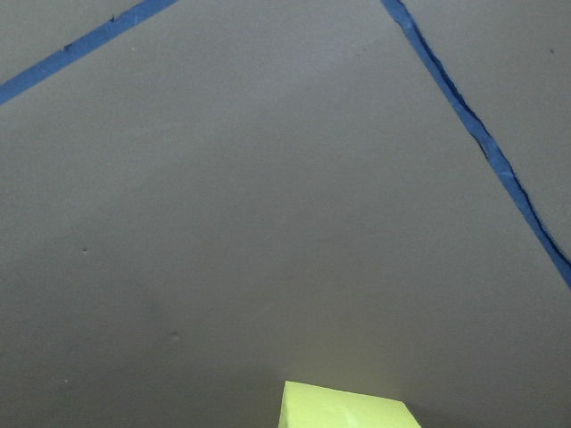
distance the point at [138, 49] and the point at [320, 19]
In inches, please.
4.0 inches

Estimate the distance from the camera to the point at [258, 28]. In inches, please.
9.0 inches

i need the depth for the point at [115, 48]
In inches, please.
8.9 inches

